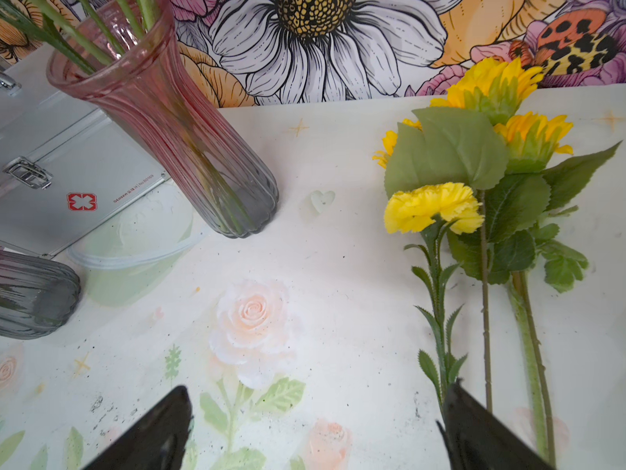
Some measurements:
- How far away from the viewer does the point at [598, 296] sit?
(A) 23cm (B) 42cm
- A
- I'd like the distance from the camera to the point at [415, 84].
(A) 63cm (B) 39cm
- B
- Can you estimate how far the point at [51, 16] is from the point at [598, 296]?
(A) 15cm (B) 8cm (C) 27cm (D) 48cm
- D
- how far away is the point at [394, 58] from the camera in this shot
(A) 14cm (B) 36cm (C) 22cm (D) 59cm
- B
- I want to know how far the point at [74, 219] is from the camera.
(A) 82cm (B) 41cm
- B
